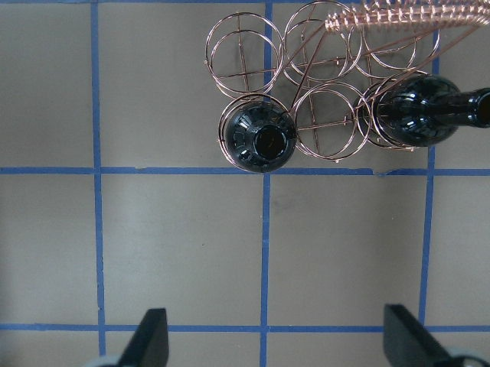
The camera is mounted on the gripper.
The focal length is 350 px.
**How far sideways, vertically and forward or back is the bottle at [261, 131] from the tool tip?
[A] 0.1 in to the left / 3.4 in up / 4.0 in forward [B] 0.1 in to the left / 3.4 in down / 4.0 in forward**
[A]

